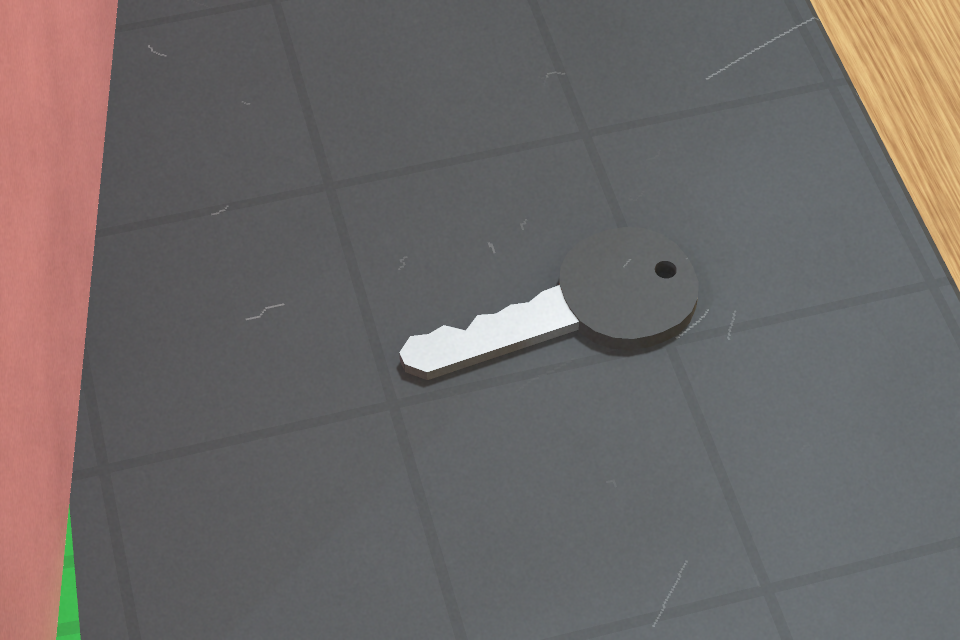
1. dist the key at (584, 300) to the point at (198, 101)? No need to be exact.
approximately 9 cm
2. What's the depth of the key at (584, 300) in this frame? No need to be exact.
approximately 34 cm
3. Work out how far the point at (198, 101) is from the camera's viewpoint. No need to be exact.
approximately 37 cm
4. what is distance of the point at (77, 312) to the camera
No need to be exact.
approximately 33 cm
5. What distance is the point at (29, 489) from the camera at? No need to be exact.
approximately 29 cm
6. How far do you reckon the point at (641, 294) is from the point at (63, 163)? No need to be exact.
approximately 10 cm
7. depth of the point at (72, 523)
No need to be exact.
approximately 32 cm
